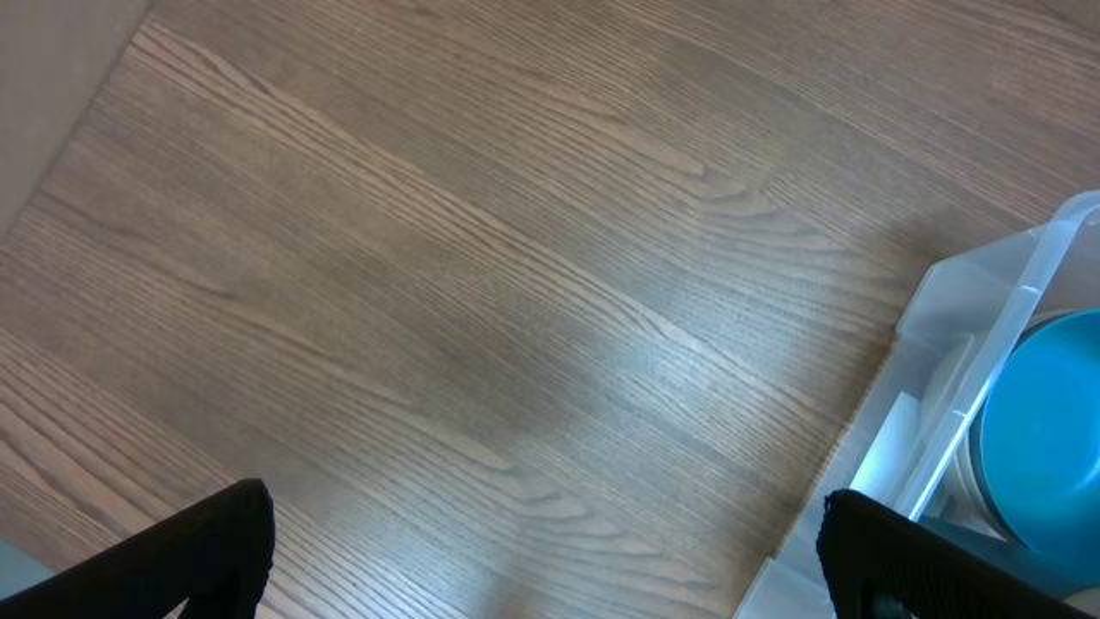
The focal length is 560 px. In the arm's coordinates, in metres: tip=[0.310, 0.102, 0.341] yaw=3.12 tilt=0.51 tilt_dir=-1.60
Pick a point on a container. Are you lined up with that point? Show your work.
Container: pixel (1025, 275)
Going straight down, the gripper lands at: (548, 378)
Gap right in the image ≈ 0.271 m
Gap up in the image ≈ 0.069 m
Image right, in the arm's axes = (cos(yaw), sin(yaw)) = (cos(3.12), sin(3.12)) = (-1.000, 0.022)
Image up, in the arm's axes = (-sin(yaw), cos(yaw)) = (-0.022, -1.000)
Move = gap right · image right + gap up · image up = 0.271 · (-1.000, 0.022) + 0.069 · (-0.022, -1.000) = (-0.273, -0.063) m
Goal = tip + move = (0.310, 0.102) + (-0.273, -0.063) = (0.037, 0.039) m
Distance to move = √((-0.273)² + (-0.063)²) = 0.280 m
Lined up (within 0.02 m)? 0.280 ≥ 0.02, so no
